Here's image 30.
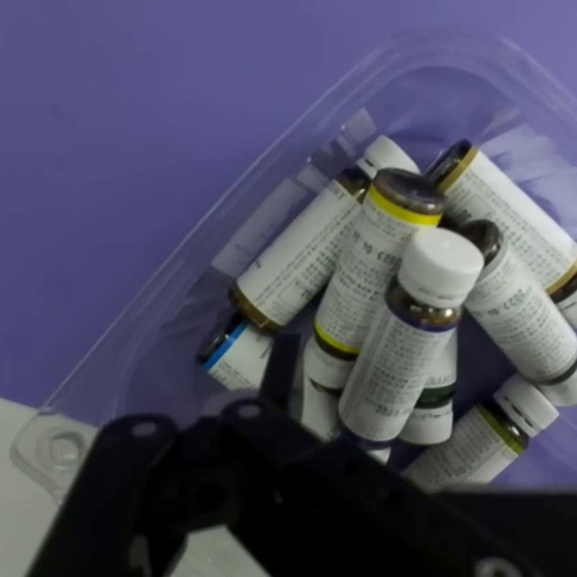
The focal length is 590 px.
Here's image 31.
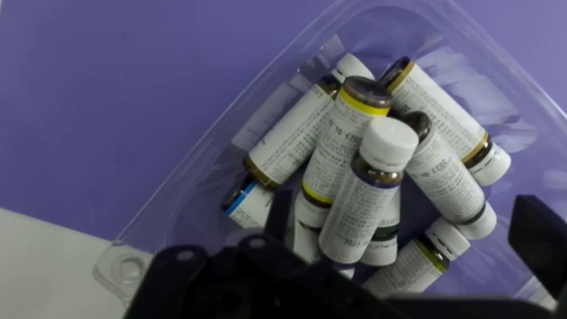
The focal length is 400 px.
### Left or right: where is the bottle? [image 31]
right

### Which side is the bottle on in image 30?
right

